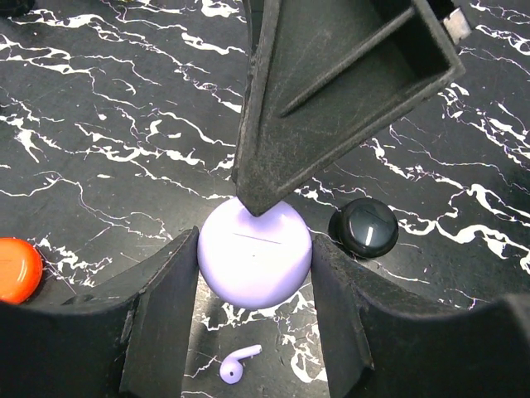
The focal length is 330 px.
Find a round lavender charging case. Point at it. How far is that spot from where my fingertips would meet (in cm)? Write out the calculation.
Where the fingertips would meet: at (255, 242), depth ≈ 14.9 cm
Round lavender charging case: at (254, 259), depth ≈ 13.0 cm
Forward = object depth − fingertip depth = 13.0 − 14.9 = -1.9 cm
Right of the fingertips ≈ 0.0 cm
Down from the fingertips ≈ 0.4 cm
Total distance = √(forward² + right² + down²) = √((-1.9)² + 0.0² + 0.4²) = 1.9 cm
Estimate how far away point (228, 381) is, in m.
0.216
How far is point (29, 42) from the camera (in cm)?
31.2
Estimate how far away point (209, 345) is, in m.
0.231
